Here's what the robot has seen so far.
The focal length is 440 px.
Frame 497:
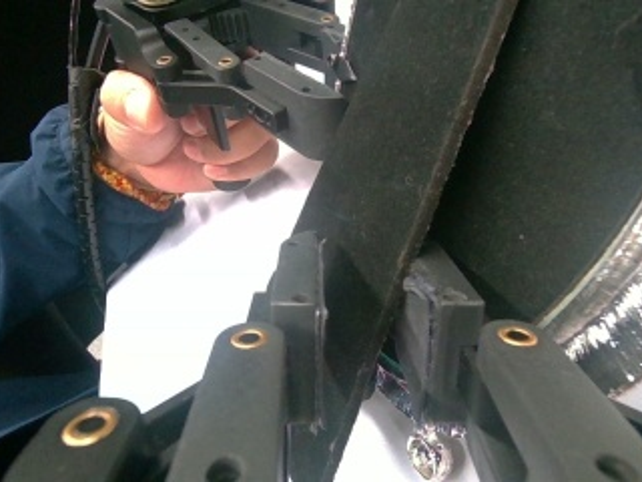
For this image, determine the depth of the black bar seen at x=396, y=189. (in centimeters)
8.4 centimetres
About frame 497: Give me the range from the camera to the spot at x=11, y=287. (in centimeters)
30.0 centimetres
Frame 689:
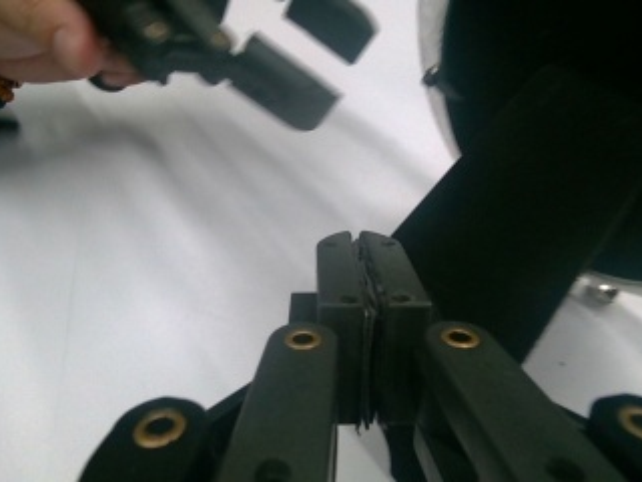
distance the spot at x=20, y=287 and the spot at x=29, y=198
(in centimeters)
6.2 centimetres
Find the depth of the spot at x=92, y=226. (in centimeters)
21.8 centimetres
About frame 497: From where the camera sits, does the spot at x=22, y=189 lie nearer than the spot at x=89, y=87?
no
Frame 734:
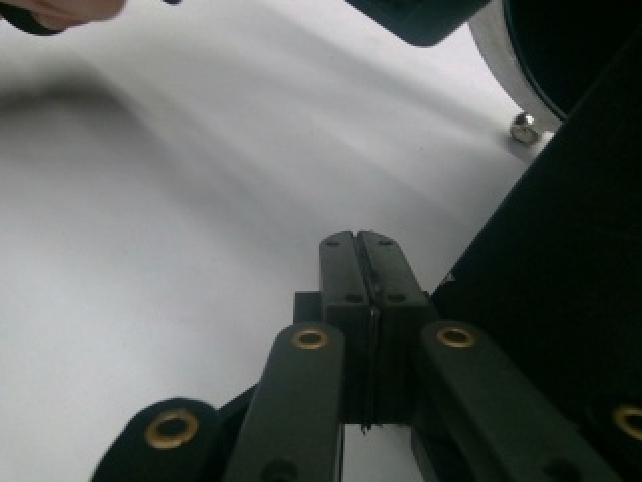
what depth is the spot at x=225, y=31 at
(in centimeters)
19.9 centimetres
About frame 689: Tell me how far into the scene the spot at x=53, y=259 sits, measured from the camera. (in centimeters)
20.3 centimetres
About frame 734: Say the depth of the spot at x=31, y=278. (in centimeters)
12.7 centimetres
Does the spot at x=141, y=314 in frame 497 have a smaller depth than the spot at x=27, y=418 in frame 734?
no
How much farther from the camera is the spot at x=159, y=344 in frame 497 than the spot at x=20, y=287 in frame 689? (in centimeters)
3.7 centimetres
